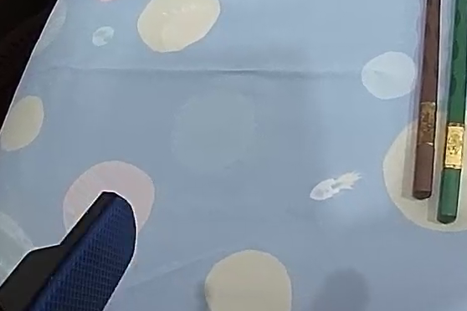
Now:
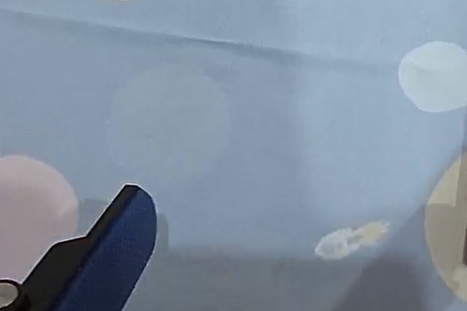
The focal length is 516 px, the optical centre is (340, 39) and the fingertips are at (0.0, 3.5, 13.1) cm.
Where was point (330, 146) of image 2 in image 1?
[319, 128]
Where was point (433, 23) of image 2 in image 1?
[387, 41]
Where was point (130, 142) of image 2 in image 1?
[187, 143]
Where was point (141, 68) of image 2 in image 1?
[191, 94]
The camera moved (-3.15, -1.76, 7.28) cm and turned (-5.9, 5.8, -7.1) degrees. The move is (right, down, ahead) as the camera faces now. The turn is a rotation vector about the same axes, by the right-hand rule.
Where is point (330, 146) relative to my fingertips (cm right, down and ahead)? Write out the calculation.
In image 1: (319, 128)
Lens distortion: small
With the camera's turn undone = (319, 128) rotated by (5.9, -5.8, 7.1) degrees = (259, 68)
Parallax in y = 68 - 146 = -78 px
Pixels from centre = 68 - 39 = 29 px
Depth = (focal length * move down - pixels from centre * move ahead) / parallax = (516 * (-1.76) - 29 * 7.28) / (-78) = (-908.16 - 211.12) / (-78) = -1119.28 / (-78) = 14.3 cm
Right of the camera = (x - centre x) * depth / focal length = (330 - 340) * 14.3 / 516 = -0.3 cm
Down from the camera = (y - centre y) * depth / focal length = (146 - 39) * 14.3 / 516 = 3.0 cm
Offset = (right, down, depth) - fingertips = (-0.3, 3.0, 14.3) - (0.0, 3.5, 13.1) = (-0.3, -0.5, 1.2) cm
Is that point where the fingertips would close? maybe
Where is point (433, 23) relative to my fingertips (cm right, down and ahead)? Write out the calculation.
In image 1: (387, 41)
Lens distortion: small
With the camera's turn undone = (387, 41) rotated by (5.9, -5.8, 7.1) degrees = (338, -10)
Parallax in x = 338 - 433 = -95 px
Pixels from centre = 338 - 340 = -2 px
Depth = (focal length * move right - pixels from centre * move ahead) / parallax = (516 * (-3.15) - (-2) * 7.28) / (-95) = (-1625.4 - (-14.56)) / (-95) = -1610.84 / (-95) = 17.0 cm
Right of the camera = (x - centre x) * depth / focal length = (433 - 340) * 17.0 / 516 = 3.1 cm
Down from the camera = (y - centre y) * depth / focal length = (23 - 39) * 17.0 / 516 = -0.5 cm
Offset = (right, down, depth) - fingertips = (3.1, -0.5, 17.0) - (0.0, 3.5, 13.1) = (3.1, -4.0, 3.9) cm
Is that point where the fingertips would close? no
